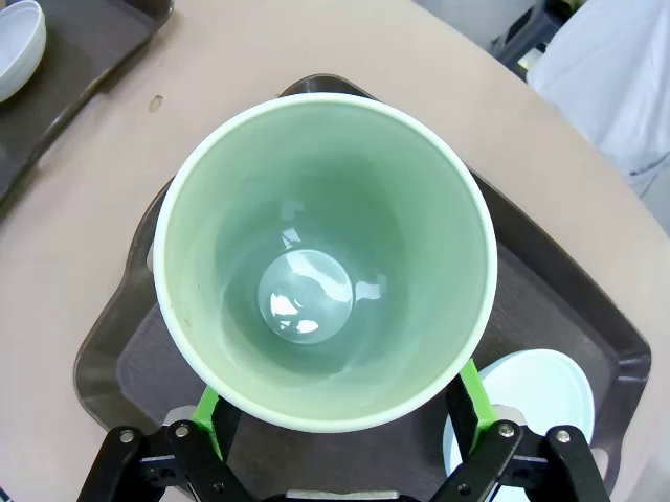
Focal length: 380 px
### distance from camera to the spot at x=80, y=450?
22.9 centimetres

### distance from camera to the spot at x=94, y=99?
27.2 centimetres

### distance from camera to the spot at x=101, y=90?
27.3 centimetres

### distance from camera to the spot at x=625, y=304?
24.1 centimetres

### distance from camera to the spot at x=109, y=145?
26.5 centimetres

